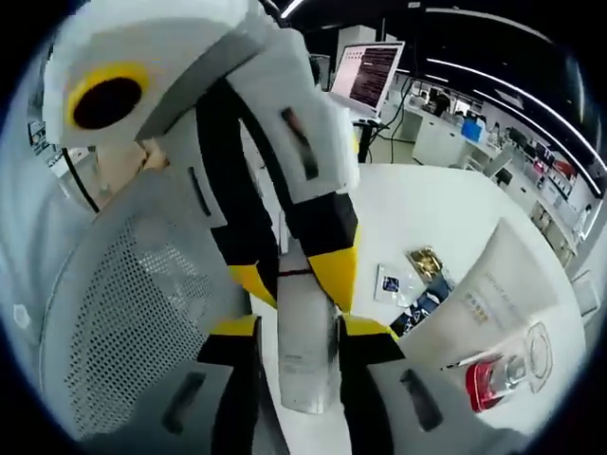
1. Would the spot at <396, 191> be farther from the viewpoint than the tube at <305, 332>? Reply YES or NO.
YES
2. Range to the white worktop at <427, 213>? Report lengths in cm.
37.3 cm
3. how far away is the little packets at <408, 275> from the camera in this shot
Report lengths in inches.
10.1 in
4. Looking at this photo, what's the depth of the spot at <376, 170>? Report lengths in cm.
49.9 cm
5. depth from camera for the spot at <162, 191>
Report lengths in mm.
150 mm
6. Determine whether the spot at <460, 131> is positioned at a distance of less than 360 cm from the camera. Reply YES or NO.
YES
